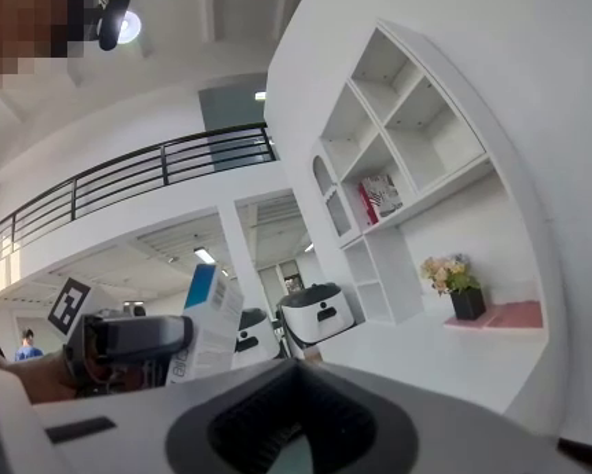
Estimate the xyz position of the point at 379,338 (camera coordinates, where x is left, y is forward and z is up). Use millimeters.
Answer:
(-395, 863, -475)

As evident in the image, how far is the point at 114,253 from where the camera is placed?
2.693m

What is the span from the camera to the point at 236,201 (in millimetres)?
2505

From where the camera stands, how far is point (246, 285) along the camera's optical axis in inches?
87.34

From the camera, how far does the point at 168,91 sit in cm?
297.7

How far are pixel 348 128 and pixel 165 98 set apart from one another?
12.018 ft

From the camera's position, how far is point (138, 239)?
2748mm

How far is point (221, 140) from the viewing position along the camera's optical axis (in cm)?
290.5

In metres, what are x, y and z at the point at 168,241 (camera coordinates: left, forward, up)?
(2.162, 3.239, -0.037)

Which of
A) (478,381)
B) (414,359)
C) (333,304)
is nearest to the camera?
(478,381)

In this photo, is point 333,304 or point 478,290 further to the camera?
point 333,304

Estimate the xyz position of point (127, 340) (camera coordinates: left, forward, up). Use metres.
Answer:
(0.120, 0.112, -0.069)

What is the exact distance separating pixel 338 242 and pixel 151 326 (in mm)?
1236

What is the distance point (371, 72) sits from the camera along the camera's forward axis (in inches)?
30.61

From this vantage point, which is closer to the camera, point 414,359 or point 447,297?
point 414,359

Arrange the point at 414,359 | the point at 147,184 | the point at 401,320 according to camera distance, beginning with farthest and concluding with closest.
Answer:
the point at 147,184, the point at 401,320, the point at 414,359

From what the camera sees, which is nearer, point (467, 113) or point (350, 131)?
point (467, 113)

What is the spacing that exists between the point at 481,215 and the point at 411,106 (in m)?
0.484

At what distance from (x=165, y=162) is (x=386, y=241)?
2.970 m

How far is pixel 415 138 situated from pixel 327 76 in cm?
96.4

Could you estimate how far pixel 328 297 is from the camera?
158.4cm

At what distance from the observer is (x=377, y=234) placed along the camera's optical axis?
3.468ft

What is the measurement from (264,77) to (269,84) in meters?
1.456
